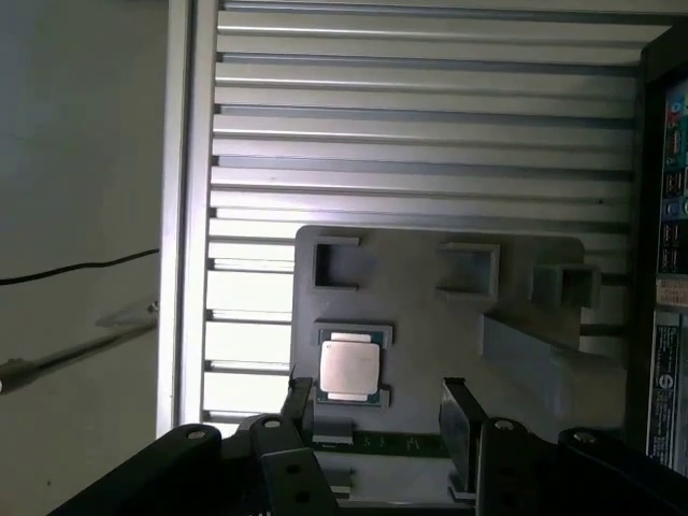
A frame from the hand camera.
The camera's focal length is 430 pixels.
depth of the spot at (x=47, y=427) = 1.19 m
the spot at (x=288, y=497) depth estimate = 0.08 m
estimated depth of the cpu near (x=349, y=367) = 0.31 m
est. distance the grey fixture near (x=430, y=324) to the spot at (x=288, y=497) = 0.25 m
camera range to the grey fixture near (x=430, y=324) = 0.32 m
